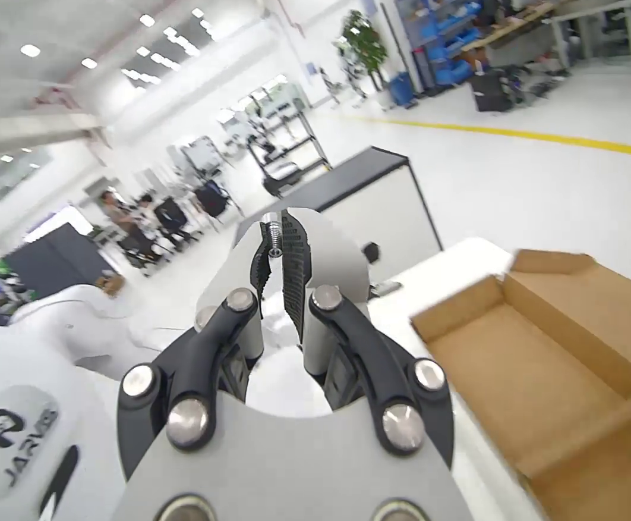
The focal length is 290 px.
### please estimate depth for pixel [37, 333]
Maybe 13.6 inches.

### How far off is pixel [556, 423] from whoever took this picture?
It's 17.7 inches away.

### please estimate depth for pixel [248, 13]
204.9 inches or so.

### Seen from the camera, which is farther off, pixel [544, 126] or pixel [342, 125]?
That's pixel [342, 125].

